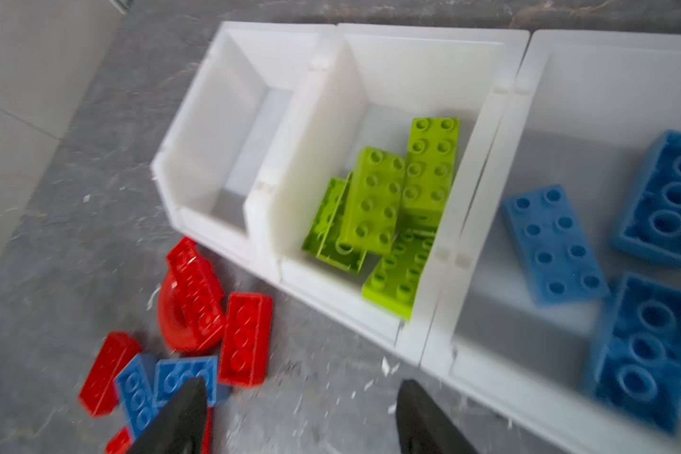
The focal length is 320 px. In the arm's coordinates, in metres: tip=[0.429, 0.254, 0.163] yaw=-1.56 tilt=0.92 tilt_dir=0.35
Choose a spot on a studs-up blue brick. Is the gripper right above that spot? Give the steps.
Studs-up blue brick: pixel (561, 266)
Spot straight below the gripper: (386, 365)
Gap right in the picture: about 0.108 m
Gap up in the picture: about 0.050 m
Picture right, in the arm's axes = (cos(yaw), sin(yaw)) = (cos(-1.56), sin(-1.56)) = (0.011, -1.000)
Picture up, in the arm's axes = (-sin(yaw), cos(yaw)) = (1.000, 0.011)
Move = gap right * picture right + gap up * picture up = 0.108 * (0.011, -1.000) + 0.050 * (1.000, 0.011) = (0.051, -0.107) m
Target = tip + move = (0.429, 0.254) + (0.051, -0.107) = (0.480, 0.147) m
Distance to move = sqrt(0.051^2 + (-0.107)^2) = 0.119 m
Lined up (within 0.02 m)? 0.119 >= 0.02, so no
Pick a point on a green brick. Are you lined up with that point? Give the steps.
Green brick: pixel (374, 193)
Spot straight below the gripper: (386, 365)
Gap right in the picture: about 0.011 m (measured parallel to the ground, though from here the point appears left of the landing spot)
Gap up in the picture: about 0.100 m
Picture right, in the arm's axes = (cos(yaw), sin(yaw)) = (cos(-1.56), sin(-1.56)) = (0.011, -1.000)
Picture up, in the arm's axes = (-sin(yaw), cos(yaw)) = (1.000, 0.011)
Move = gap right * picture right + gap up * picture up = 0.011 * (0.011, -1.000) + 0.100 * (1.000, 0.011) = (0.100, -0.010) m
Target = tip + move = (0.429, 0.254) + (0.100, -0.010) = (0.529, 0.244) m
Distance to move = sqrt(0.100^2 + (-0.010)^2) = 0.100 m
Lined up (within 0.02 m)? 0.100 >= 0.02, so no
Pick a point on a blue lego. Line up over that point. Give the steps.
Blue lego: pixel (653, 318)
Spot straight below the gripper: (386, 365)
Gap right in the picture: about 0.139 m
Gap up in the picture: about 0.023 m
Picture right, in the arm's axes = (cos(yaw), sin(yaw)) = (cos(-1.56), sin(-1.56)) = (0.011, -1.000)
Picture up, in the arm's axes = (-sin(yaw), cos(yaw)) = (1.000, 0.011)
Move = gap right * picture right + gap up * picture up = 0.139 * (0.011, -1.000) + 0.023 * (1.000, 0.011) = (0.025, -0.139) m
Target = tip + move = (0.429, 0.254) + (0.025, -0.139) = (0.454, 0.115) m
Distance to move = sqrt(0.025^2 + (-0.139)^2) = 0.141 m
Lined up to begin with (within 0.02 m)? 0.141 >= 0.02, so no
